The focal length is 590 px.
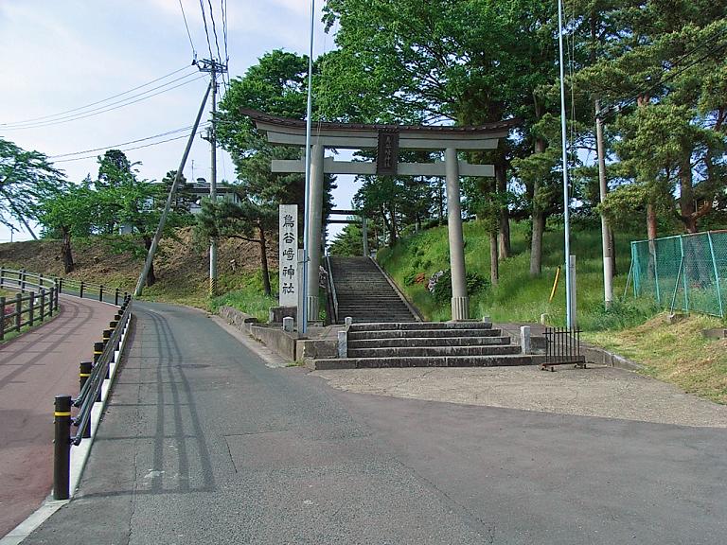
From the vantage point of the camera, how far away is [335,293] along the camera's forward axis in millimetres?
28891

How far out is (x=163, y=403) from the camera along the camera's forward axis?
881 centimetres

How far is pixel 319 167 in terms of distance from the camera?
20.6 m

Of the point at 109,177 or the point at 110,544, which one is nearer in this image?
the point at 110,544

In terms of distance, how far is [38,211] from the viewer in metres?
40.8

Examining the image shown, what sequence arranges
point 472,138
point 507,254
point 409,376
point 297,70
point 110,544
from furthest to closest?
point 297,70 > point 507,254 > point 472,138 > point 409,376 > point 110,544

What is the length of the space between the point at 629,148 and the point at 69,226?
37.6 m

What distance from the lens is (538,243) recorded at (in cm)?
2270

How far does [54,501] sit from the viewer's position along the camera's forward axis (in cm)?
491

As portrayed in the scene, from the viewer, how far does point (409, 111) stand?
24.7 m

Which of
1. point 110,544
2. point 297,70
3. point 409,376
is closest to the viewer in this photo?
point 110,544

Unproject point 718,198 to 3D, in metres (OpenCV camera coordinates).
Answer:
(9.79, -2.05, 16.33)

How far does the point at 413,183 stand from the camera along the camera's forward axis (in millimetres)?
40000

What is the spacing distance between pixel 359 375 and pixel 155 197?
3174cm

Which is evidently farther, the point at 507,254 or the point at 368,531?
the point at 507,254

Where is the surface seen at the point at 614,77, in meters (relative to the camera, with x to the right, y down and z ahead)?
(6.93, -5.39, 16.34)

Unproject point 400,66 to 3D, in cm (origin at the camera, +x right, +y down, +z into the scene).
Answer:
(146, -804, 2314)

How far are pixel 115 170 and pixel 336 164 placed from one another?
26377 mm

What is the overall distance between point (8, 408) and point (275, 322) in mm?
12199

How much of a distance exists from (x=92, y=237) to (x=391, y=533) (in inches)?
1763

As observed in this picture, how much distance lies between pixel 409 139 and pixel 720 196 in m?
9.70

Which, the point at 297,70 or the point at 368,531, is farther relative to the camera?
the point at 297,70

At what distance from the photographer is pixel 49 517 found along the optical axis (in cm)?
454
